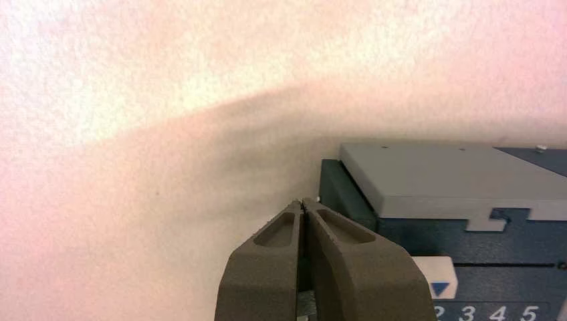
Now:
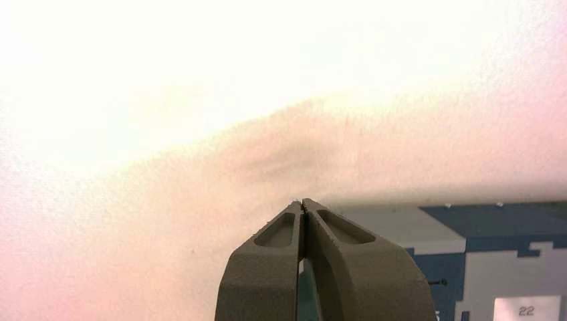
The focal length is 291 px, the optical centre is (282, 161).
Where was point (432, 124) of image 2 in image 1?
[538, 21]
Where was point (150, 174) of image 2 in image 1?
[86, 69]
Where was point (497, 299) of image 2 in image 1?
out of view
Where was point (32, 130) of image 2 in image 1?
out of view
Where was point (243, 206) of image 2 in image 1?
[232, 130]
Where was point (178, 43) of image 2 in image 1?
out of view
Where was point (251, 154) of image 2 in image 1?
[249, 48]
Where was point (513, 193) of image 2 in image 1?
out of view
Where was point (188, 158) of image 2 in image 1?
[146, 46]
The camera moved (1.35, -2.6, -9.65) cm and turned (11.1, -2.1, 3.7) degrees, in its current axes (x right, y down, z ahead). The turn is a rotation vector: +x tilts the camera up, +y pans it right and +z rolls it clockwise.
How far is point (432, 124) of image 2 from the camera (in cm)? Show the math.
Same point in image 1: (538, 21)
Lens distortion: small
With the camera's turn undone = (538, 21) rotated by (-11.1, 2.1, -3.7) degrees = (530, 67)
Parallax in x = 530 - 432 = 98 px
Pixels from centre = 530 - 282 = 248 px
Depth = (focal length × move right - pixels from centre × move ahead) / parallax = (291 × 1.35 - 248 × (-9.65)) / 98 = (392.85 - (-2393.2)) / 98 = 2786.05 / 98 = 28.4 cm
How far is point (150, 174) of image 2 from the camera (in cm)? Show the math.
Same point in image 1: (86, 69)
Lens distortion: small
With the camera's turn undone = (86, 69) rotated by (-11.1, 2.1, -3.7) degrees = (104, 141)
Parallax in x = 104 - 150 = -46 px
Pixels from centre = 104 - 282 = -178 px
Depth = (focal length × move right - pixels from centre × move ahead) / parallax = (291 × 1.35 - (-178) × (-9.65)) / (-46) = (392.85 - 1717.7) / (-46) = -1324.85 / (-46) = 28.8 cm
